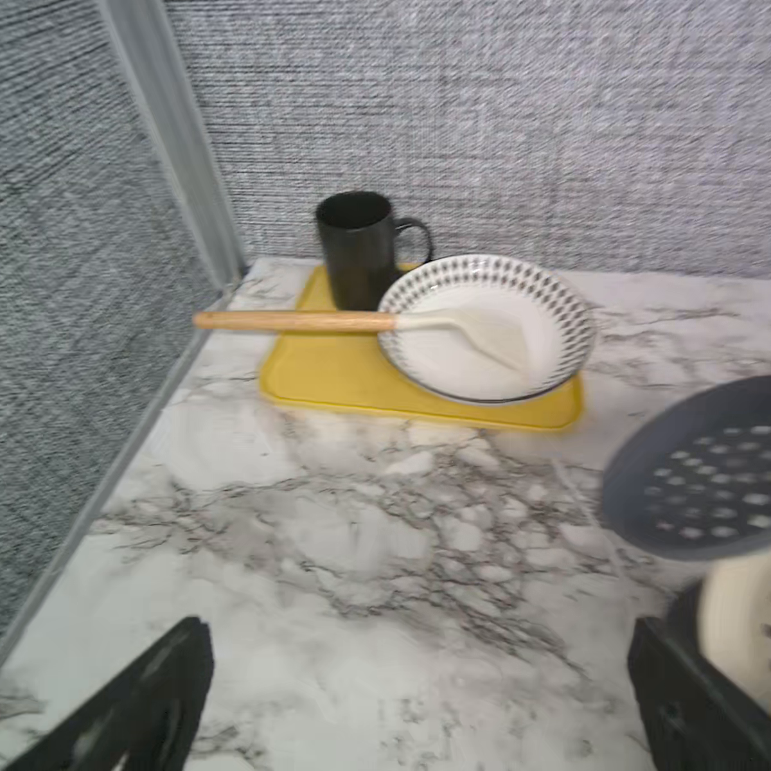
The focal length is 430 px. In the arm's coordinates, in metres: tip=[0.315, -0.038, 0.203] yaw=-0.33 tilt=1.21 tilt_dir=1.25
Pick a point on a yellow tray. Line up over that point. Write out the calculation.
Yellow tray: pixel (327, 371)
Going straight down, the gripper lands at: (419, 744)
Offset right in the picture ≈ -0.084 m
Offset up in the picture ≈ 0.266 m
Picture right, in the arm's axes = (cos(yaw), sin(yaw)) = (cos(-0.33), sin(-0.33)) = (0.946, -0.324)
Picture up, in the arm's axes = (-sin(yaw), cos(yaw)) = (0.324, 0.946)
Move = offset right * picture right + offset up * picture up = -0.084 * (0.946, -0.324) + 0.266 * (0.324, 0.946) = (0.007, 0.279) m
Goal = tip + move = (0.315, -0.038) + (0.007, 0.279) = (0.322, 0.241) m
Length of the move = sqrt(0.007^2 + 0.279^2) = 0.279 m
Already lined up (within 0.02 m)? 0.279 >= 0.02, so no
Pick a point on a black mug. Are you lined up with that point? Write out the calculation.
Black mug: pixel (353, 258)
Going straight down, the gripper lands at: (419, 744)
Offset right in the picture ≈ -0.059 m
Offset up in the picture ≈ 0.350 m
Picture right, in the arm's axes = (cos(yaw), sin(yaw)) = (cos(-0.33), sin(-0.33)) = (0.946, -0.324)
Picture up, in the arm's axes = (-sin(yaw), cos(yaw)) = (0.324, 0.946)
Move = offset right * picture right + offset up * picture up = -0.059 * (0.946, -0.324) + 0.350 * (0.324, 0.946) = (0.058, 0.350) m
Goal = tip + move = (0.315, -0.038) + (0.058, 0.350) = (0.373, 0.312) m
Length of the move = sqrt(0.058^2 + 0.350^2) = 0.355 m
Lined up (within 0.02 m)? 0.355 >= 0.02, so no
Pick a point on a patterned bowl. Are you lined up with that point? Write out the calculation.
Patterned bowl: pixel (489, 282)
Going straight down, the gripper lands at: (419, 744)
Offset right in the picture ≈ 0.083 m
Offset up in the picture ≈ 0.374 m
Picture right, in the arm's axes = (cos(yaw), sin(yaw)) = (cos(-0.33), sin(-0.33)) = (0.946, -0.324)
Picture up, in the arm's axes = (-sin(yaw), cos(yaw)) = (0.324, 0.946)
Move = offset right * picture right + offset up * picture up = 0.083 * (0.946, -0.324) + 0.374 * (0.324, 0.946) = (0.200, 0.327) m
Goal = tip + move = (0.315, -0.038) + (0.200, 0.327) = (0.515, 0.289) m
Length of the move = sqrt(0.200^2 + 0.327^2) = 0.383 m
Lined up (within 0.02 m)? 0.383 >= 0.02, so no
